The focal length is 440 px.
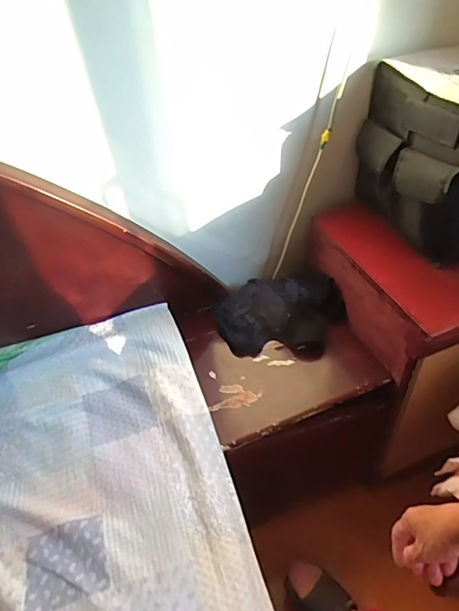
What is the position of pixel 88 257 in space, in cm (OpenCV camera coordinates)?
(-28.6, -9.8, 89.6)

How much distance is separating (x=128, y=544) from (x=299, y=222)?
2.462 feet

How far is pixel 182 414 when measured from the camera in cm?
83.2

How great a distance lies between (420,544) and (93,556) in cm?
48.0

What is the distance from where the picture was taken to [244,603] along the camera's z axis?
2.037ft

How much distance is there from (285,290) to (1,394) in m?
0.64

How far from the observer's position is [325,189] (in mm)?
988

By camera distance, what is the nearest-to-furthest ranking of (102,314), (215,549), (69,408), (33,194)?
(215,549), (33,194), (69,408), (102,314)

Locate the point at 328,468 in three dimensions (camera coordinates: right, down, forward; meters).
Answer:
(0.262, 0.433, 1.171)

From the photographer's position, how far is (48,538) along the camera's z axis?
0.72 metres

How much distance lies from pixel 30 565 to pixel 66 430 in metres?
0.22

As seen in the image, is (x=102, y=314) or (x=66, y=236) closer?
(x=66, y=236)

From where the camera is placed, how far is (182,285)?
3.342 feet

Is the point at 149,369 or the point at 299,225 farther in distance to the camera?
the point at 299,225

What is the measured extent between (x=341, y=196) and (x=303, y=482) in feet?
2.48

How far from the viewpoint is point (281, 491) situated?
1215 millimetres

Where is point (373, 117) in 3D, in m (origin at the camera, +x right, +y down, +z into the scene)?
(0.278, -0.363, 0.852)

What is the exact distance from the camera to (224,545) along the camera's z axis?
67.4 cm

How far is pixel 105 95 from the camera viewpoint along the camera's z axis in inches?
30.50

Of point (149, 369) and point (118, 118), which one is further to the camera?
point (149, 369)

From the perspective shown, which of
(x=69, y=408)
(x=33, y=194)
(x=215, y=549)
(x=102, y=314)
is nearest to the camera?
(x=215, y=549)

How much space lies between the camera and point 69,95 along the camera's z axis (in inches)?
29.87

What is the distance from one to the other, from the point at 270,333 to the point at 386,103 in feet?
1.66
